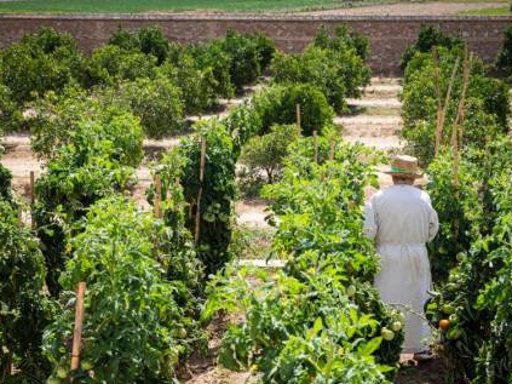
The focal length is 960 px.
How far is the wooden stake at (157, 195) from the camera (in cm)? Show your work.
Edge pixels: (157, 173), (158, 218)
Actual span ≈ 34.2 cm
Span in the image = √((158 − 157)² + (218 − 173)²) = 45 px
Distance from the camera = focal length × actual span ÷ span in the image = 960 × 34.2 ÷ 45 = 729.6 cm
